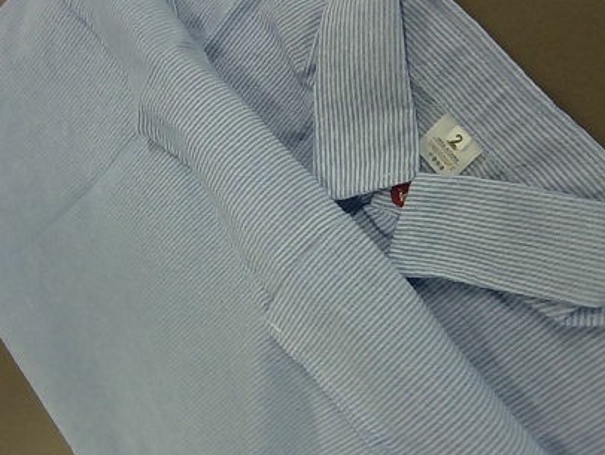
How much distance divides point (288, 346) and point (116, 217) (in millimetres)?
156

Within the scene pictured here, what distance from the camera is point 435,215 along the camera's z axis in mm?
325

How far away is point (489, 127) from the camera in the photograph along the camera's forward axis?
31.8 centimetres

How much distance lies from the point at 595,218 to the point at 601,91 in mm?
55

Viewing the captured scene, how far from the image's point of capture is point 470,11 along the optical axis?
322 mm

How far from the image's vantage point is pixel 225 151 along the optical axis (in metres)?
0.342

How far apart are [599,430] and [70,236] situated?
32.4 cm

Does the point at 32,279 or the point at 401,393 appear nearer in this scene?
the point at 401,393

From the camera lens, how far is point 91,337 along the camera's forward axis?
0.447m

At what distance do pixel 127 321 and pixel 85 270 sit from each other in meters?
0.046

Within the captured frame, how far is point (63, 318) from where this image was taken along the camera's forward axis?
45.9 centimetres

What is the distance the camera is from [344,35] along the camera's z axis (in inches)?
13.28

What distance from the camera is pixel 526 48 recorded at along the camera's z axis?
313 mm

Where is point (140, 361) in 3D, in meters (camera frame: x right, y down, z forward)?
(-0.101, 0.084, 0.428)

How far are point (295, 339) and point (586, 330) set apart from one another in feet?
0.419

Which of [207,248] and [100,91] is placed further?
[100,91]

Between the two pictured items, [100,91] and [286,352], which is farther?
[100,91]

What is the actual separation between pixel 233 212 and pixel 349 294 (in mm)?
73

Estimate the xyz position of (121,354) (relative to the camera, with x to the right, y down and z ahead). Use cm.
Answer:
(-11.5, 8.1, 43.6)

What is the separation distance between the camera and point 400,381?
29.6cm

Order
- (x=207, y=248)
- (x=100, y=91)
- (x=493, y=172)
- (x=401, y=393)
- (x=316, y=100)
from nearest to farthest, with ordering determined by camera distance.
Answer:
(x=401, y=393) → (x=493, y=172) → (x=316, y=100) → (x=207, y=248) → (x=100, y=91)

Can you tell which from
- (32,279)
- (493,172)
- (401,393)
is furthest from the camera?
(32,279)

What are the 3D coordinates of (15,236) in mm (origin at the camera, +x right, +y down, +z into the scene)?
(-201, 6, 474)
